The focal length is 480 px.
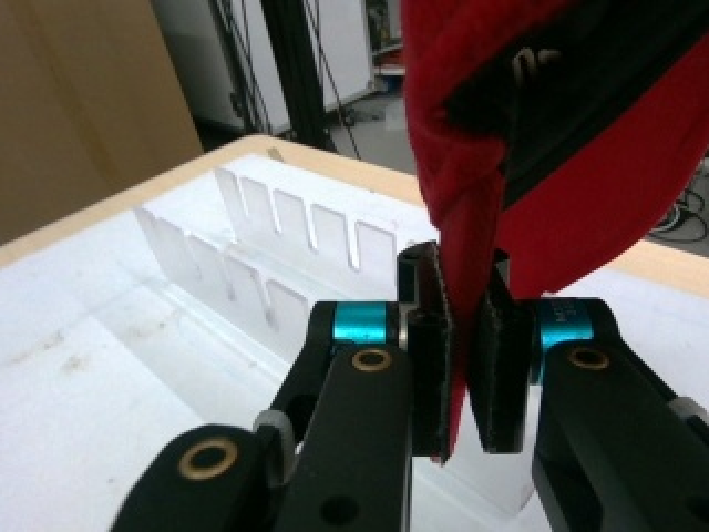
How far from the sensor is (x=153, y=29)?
1682 millimetres

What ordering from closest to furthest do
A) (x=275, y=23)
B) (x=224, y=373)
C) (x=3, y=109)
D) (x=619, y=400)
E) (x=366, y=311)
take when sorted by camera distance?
(x=619, y=400) → (x=366, y=311) → (x=224, y=373) → (x=275, y=23) → (x=3, y=109)

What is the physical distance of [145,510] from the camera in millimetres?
50

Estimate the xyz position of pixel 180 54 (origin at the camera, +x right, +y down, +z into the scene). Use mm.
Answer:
(-735, -903, 2117)

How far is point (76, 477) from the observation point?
9.89 inches

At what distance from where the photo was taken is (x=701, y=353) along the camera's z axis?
0.796 ft

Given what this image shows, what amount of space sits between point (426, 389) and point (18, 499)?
25.4 cm

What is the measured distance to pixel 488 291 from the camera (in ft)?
0.287

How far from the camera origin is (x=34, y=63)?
4.983 ft

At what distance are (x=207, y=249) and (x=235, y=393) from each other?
84 millimetres

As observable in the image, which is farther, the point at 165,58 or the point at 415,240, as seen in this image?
the point at 165,58

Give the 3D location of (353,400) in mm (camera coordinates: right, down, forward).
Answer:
(0, 18, 64)

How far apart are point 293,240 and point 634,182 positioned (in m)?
0.249

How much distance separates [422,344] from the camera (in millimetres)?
84

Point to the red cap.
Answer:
(583,142)

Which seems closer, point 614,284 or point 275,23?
point 614,284

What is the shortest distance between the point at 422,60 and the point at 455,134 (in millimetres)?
12

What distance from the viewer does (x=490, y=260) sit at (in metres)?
0.085
